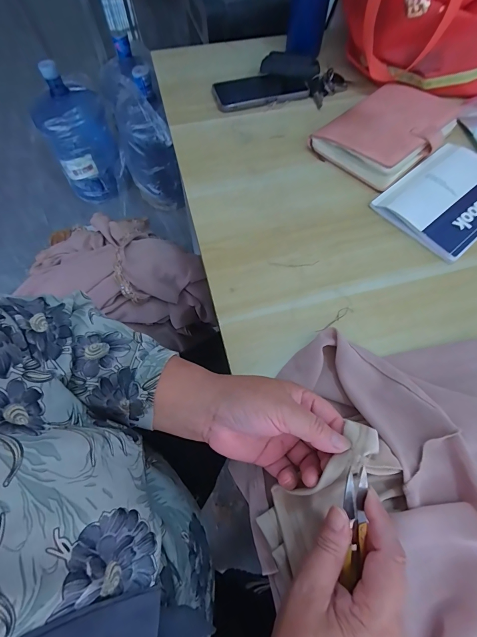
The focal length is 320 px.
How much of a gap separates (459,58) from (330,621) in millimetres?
759

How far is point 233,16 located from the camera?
67.1 cm

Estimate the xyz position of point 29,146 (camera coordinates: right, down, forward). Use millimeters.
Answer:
(-861, -708, 1315)

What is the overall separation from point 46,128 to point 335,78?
1036 millimetres

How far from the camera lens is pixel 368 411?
31.4 cm

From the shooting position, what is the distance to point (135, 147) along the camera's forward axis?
1125 mm

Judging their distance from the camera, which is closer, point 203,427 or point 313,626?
point 313,626

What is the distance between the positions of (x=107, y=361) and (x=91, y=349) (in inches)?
0.81

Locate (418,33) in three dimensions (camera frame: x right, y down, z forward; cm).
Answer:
(28.3, -44.7, 50.3)

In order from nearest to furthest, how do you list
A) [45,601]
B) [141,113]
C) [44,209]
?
[45,601]
[141,113]
[44,209]

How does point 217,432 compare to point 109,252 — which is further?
point 109,252

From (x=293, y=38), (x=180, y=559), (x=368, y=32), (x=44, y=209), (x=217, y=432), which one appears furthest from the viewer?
(x=44, y=209)

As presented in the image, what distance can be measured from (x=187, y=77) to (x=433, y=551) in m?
0.778

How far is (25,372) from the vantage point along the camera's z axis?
8.89 inches

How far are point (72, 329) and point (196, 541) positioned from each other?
0.822ft

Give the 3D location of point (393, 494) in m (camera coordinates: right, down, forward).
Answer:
(0.136, 0.154, 0.282)

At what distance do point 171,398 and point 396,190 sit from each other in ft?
1.418

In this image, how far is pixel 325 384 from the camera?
1.117ft

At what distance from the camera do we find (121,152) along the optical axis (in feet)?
4.263

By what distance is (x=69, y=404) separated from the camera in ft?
0.865

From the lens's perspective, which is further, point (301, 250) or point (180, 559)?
point (301, 250)

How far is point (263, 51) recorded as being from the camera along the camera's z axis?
24.20 inches

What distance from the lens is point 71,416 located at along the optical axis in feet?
0.857
